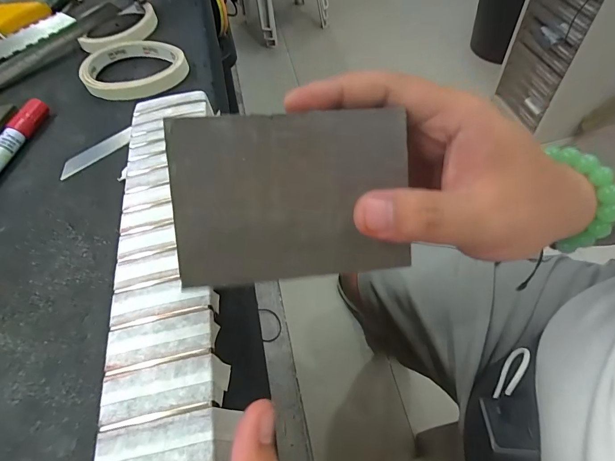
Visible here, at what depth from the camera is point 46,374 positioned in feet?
0.65

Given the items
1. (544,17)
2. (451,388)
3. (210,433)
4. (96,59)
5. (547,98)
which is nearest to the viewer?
(210,433)

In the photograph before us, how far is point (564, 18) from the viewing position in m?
1.02

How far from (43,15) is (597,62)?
128.2 centimetres

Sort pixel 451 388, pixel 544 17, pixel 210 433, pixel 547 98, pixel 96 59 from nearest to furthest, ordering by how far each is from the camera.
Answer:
pixel 210 433 < pixel 96 59 < pixel 451 388 < pixel 544 17 < pixel 547 98

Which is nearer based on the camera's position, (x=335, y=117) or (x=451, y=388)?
(x=335, y=117)

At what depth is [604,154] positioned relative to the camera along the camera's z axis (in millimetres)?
214

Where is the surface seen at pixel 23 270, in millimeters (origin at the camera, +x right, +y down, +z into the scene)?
(-187, 26, 236)

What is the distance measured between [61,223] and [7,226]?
0.137 ft

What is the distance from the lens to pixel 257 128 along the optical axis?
0.470ft

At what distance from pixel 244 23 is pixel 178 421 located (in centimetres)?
209.9

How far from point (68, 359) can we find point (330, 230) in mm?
169

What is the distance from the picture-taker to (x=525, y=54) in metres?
1.05

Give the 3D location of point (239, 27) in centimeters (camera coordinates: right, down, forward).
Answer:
(-34.7, -104.4, 183.6)

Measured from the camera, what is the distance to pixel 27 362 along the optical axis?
203mm

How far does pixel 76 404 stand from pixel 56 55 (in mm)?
363

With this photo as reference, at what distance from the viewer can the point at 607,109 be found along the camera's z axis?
1.12 meters

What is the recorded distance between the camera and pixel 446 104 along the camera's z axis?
6.19 inches

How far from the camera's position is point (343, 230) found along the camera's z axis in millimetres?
154

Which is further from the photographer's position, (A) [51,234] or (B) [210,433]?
(A) [51,234]

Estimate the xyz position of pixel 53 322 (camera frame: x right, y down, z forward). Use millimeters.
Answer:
(-153, 55, 215)

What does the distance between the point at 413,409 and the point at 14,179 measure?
790mm

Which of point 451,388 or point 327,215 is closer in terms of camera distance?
point 327,215
